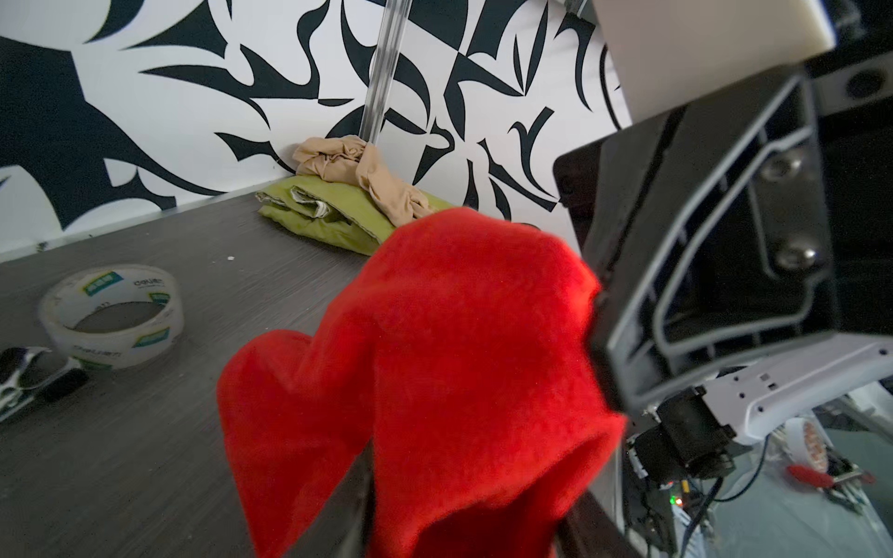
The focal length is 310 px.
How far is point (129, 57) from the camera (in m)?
0.368
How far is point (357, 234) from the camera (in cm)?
49.6
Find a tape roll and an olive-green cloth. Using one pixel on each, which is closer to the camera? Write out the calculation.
Tape roll: at (94, 289), depth: about 31.0 cm
Olive-green cloth: at (330, 212), depth: about 50.4 cm
Depths: 31.0 < 50.4
Closer to the camera: tape roll
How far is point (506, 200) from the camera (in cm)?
75.1
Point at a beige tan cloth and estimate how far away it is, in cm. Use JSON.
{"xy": [342, 159], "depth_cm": 61.2}
